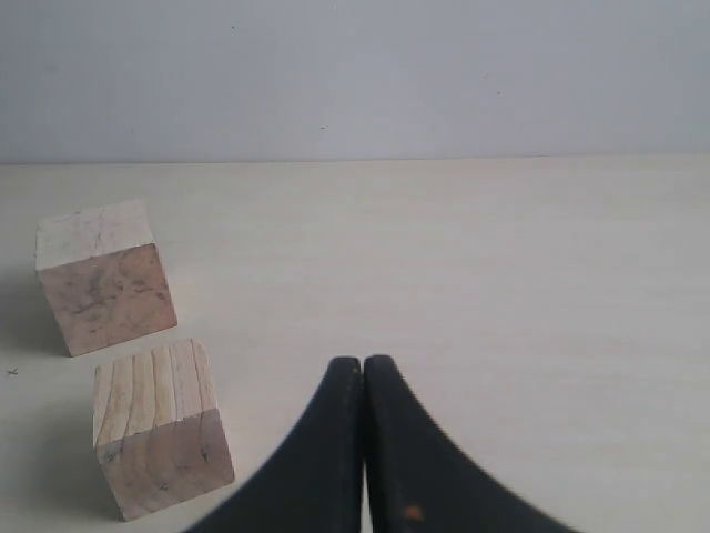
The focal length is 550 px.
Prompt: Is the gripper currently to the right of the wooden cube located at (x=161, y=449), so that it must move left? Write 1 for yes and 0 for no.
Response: 1

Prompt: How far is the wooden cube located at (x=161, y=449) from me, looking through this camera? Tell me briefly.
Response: That's 27.9 centimetres.

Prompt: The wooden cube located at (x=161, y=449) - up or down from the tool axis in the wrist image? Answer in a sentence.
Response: Shift down, then it points at the wooden cube located at (x=161, y=449).

